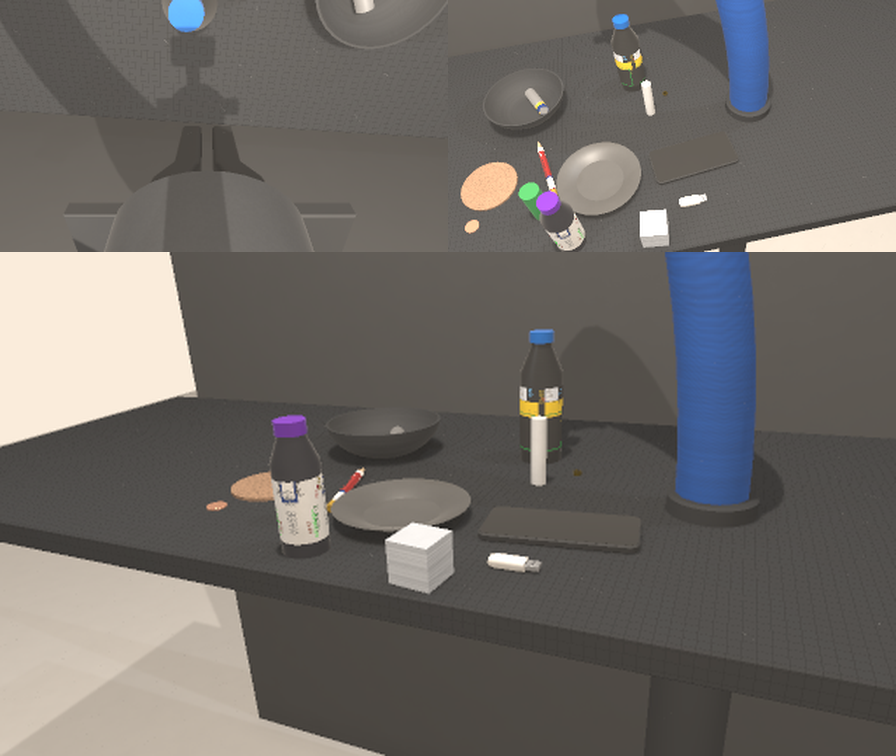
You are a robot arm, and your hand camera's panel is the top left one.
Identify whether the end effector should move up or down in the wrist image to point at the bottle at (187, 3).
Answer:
Up.
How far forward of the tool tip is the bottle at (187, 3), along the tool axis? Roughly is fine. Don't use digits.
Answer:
Thirteen centimetres.
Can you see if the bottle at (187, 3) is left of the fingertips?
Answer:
Yes.
